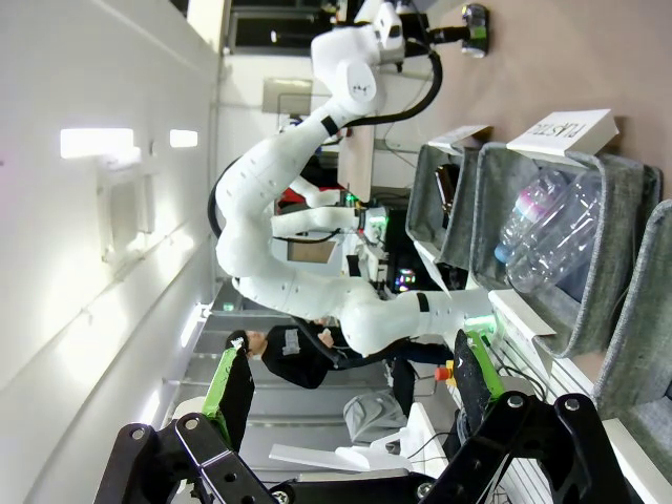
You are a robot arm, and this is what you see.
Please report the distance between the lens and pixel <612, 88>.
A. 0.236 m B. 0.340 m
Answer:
B
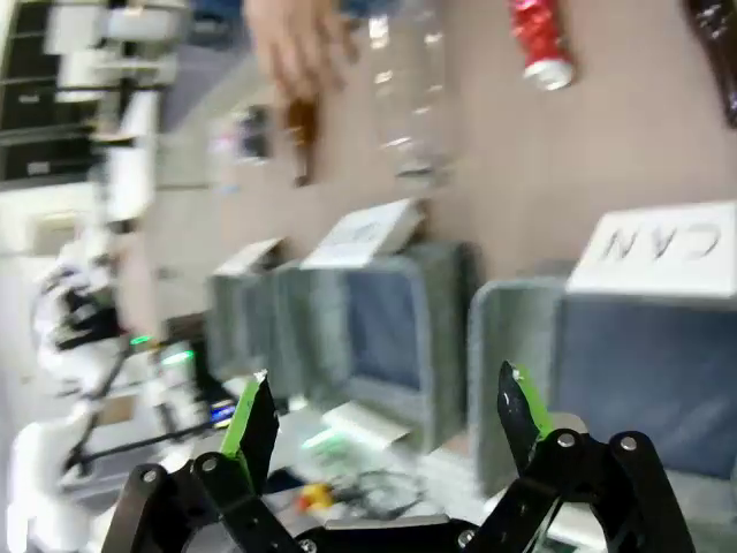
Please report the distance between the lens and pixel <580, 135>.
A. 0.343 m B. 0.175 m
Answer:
A
